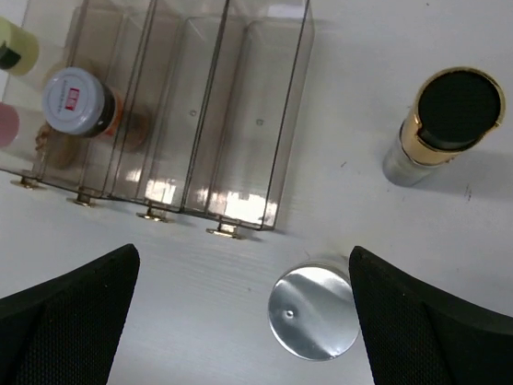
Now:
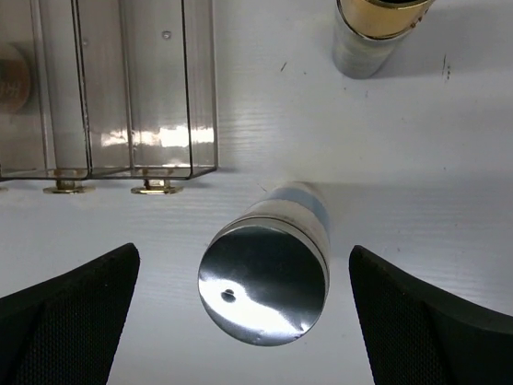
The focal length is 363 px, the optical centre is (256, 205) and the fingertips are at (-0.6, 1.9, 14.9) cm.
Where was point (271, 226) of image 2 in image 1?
[325, 271]
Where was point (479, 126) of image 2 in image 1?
[489, 241]
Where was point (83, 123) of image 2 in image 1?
[187, 172]
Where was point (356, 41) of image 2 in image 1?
[406, 162]
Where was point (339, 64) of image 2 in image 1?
[387, 172]
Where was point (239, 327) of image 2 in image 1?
[291, 340]
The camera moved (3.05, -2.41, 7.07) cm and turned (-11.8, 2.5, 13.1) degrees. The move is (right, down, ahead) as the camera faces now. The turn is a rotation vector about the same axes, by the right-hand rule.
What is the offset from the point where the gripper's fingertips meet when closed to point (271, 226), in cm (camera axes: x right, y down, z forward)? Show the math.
In image 1: (325, 271)
Lens distortion: small
Corrected for the turn = (325, 271) rotated by (11.8, -2.5, -13.1) degrees = (313, 181)
Shift in y = 181 - 226 = -45 px
Pixels from centre = 181 - 205 = -24 px
Depth = (focal length · move down - pixels from centre · move ahead) / shift = (363 · (-2.41) - (-24) · 7.07) / (-45) = (-874.83 - (-169.68)) / (-45) = -705.15 / (-45) = 15.7 cm
Right of the camera = (x - centre x) · depth / focal length = (271 - 256) · 15.7 / 363 = 0.6 cm
Down from the camera = (y - centre y) · depth / focal length = (226 - 205) · 15.7 / 363 = 0.9 cm
From the fingertips = (right, down, depth) - fingertips = (0.6, 0.9, 15.7) - (-0.6, 1.9, 14.9) = (1.2, -1.0, 0.8) cm
Between the fingers? maybe
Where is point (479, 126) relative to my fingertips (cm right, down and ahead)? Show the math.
In image 1: (489, 241)
Lens distortion: small, but the shift is too small to rely on once the turn is undone
Depth ≈ 26.1 cm
Right of the camera ≈ 16.2 cm
Down from the camera ≈ -5.8 cm
From the fingertips = (right, down, depth) - fingertips = (16.2, -5.8, 26.1) - (-0.6, 1.9, 14.9) = (16.8, -7.7, 11.2) cm
Between the fingers? no
